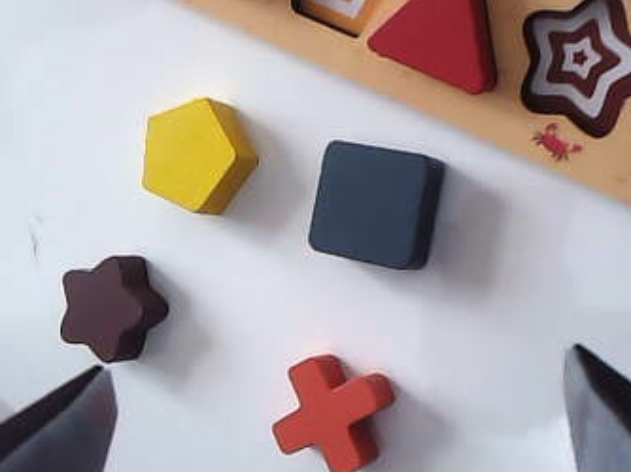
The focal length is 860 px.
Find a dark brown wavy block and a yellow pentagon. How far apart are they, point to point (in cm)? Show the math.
Dark brown wavy block: pixel (114, 308), depth ≈ 27.5 cm
Yellow pentagon: pixel (201, 151), depth ≈ 26.2 cm
Offset in the image plane ≈ 5.8 cm
Depth offset = 27.5 − 26.2 = 1.3 cm
Straight-line distance = √(offset in the image plane² + depth offset²) = √(5.8² + 1.3²) = 5.9 cm
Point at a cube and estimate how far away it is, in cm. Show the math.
Location: (376, 204)
Edges: (315, 193), (436, 217)
Size in pixels = √((436 − 315)² + (217 − 193)²) = 123 px
Physical size ≈ 3.5 cm
Distance from the camera = focal length × physical size / size in pixels = 860 × 3.5 / 123 = 24.5 cm
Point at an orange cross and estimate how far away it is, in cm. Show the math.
Location: (333, 414)
Edges: (319, 453), (347, 367)
Size in pixels = √((347 − 319)² + (453 − 367)²) = 90 px
Physical size ≈ 2.7 cm
Distance from the camera = focal length × physical size / size in pixels = 860 × 2.7 / 90 = 25.8 cm
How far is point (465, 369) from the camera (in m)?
0.24
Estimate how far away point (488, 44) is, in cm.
22.3
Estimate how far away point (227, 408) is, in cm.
27.6
